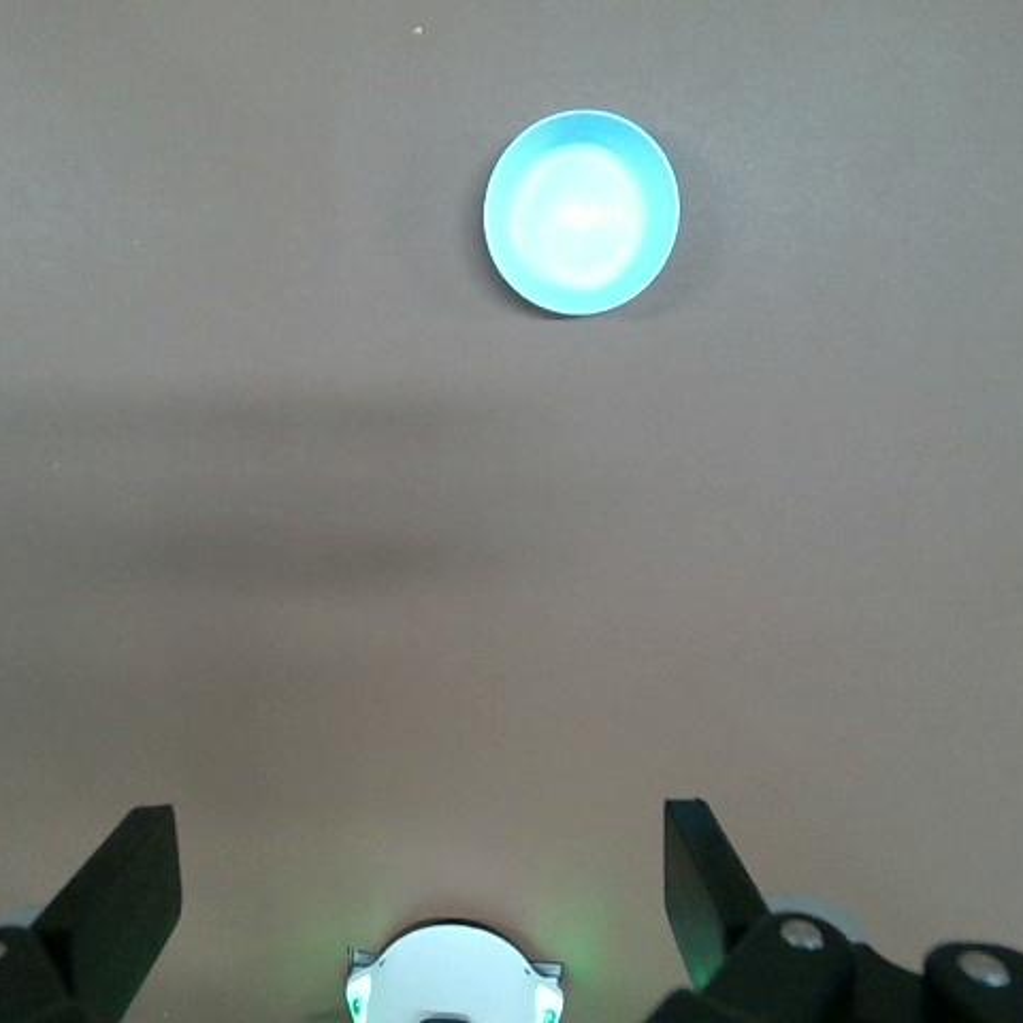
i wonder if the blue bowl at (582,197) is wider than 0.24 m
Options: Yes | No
No
